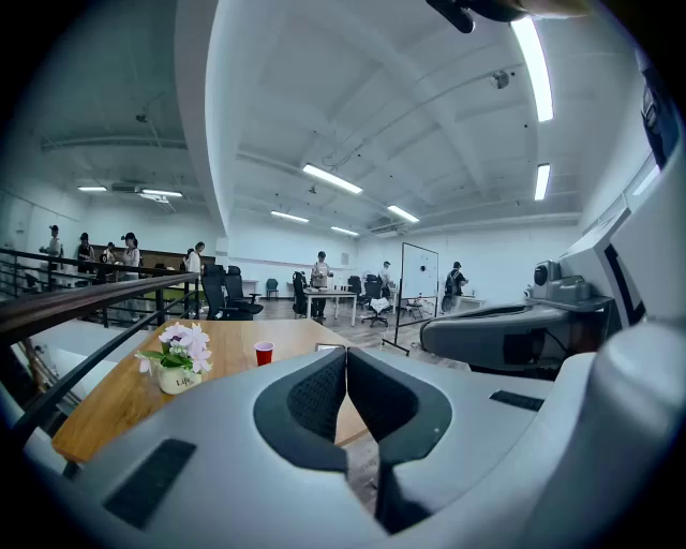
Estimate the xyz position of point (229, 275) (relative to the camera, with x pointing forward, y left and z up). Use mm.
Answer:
(2468, 1964, -83)

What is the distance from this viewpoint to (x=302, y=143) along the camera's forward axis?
261.7cm

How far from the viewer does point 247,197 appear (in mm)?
4282

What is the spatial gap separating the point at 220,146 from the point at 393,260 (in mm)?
5842

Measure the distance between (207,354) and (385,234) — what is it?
6.41 meters

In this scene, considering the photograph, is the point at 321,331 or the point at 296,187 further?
the point at 296,187

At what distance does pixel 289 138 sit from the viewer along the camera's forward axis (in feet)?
8.15

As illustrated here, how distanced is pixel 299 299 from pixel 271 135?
3233 millimetres

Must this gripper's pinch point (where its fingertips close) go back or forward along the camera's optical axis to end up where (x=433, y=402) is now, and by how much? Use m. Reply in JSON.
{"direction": "back", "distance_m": 0.062}

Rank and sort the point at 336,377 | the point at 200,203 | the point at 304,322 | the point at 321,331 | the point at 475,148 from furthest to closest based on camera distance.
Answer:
the point at 200,203 > the point at 475,148 > the point at 304,322 > the point at 321,331 > the point at 336,377

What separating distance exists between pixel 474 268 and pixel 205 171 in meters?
6.01

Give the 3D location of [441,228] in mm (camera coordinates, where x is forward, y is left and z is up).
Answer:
(4737, -3179, 1351)

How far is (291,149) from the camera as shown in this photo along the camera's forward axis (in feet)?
9.06

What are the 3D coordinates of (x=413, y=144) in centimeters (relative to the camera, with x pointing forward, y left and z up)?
(246.1, -131.4, 238.3)

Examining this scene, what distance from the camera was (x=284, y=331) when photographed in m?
0.90

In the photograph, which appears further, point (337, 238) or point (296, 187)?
point (337, 238)

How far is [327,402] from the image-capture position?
0.256 feet

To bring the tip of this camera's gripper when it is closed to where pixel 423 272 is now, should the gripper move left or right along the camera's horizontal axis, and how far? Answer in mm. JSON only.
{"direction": "right", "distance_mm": 1483}

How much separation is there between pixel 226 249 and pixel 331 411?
6.12m

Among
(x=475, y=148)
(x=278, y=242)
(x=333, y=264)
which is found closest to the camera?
(x=475, y=148)

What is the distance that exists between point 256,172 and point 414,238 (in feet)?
17.88

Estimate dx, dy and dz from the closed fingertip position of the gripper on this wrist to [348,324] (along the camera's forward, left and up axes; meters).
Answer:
(3.619, -0.119, -1.233)

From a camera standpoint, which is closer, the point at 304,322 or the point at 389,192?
the point at 304,322

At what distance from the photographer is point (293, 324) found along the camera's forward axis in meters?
1.08

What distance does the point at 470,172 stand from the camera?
2854 mm

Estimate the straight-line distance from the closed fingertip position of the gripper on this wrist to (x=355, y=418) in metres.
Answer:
0.40

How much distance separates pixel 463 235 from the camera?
168.46 inches
